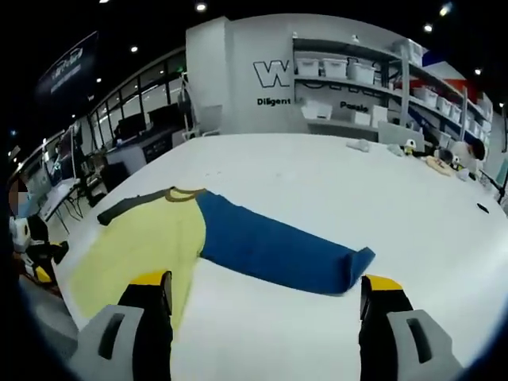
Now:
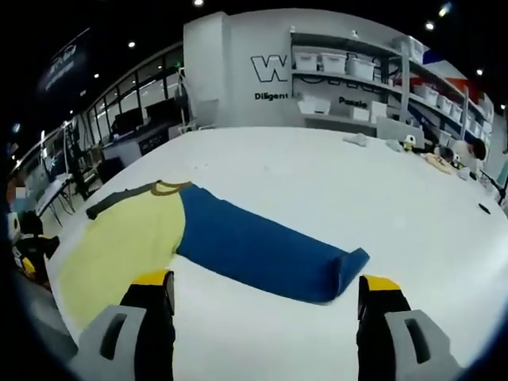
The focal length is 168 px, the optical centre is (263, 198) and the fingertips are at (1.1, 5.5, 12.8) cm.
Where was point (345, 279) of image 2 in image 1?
[355, 273]
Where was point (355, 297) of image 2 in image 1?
[358, 297]
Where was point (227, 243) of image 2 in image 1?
[248, 246]
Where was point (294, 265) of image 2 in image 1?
[309, 263]
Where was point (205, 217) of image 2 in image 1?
[224, 223]
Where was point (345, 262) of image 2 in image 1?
[355, 259]
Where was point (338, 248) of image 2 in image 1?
[347, 247]
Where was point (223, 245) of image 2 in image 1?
[245, 248]
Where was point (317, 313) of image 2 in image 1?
[328, 306]
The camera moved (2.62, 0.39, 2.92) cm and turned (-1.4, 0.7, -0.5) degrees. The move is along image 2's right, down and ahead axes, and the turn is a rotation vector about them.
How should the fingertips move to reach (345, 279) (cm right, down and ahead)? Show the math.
In image 1: (355, 273)
Lens distortion: too large to triangulate
Estimated depth ≈ 17.4 cm
Right of the camera ≈ 10.3 cm
Down from the camera ≈ 10.0 cm
From the fingertips = (right, down, depth) − fingertips = (10.3, 10.0, 17.4) − (1.1, 5.5, 12.8) = (9.2, 4.5, 4.6) cm
Between the fingers? no
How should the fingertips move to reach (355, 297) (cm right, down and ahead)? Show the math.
In image 1: (358, 297)
Lens distortion: too large to triangulate
Estimated depth ≈ 16.4 cm
Right of the camera ≈ 11.9 cm
Down from the camera ≈ 12.6 cm
From the fingertips = (right, down, depth) − fingertips = (11.9, 12.6, 16.4) − (1.1, 5.5, 12.8) = (10.8, 7.1, 3.6) cm
Between the fingers? no
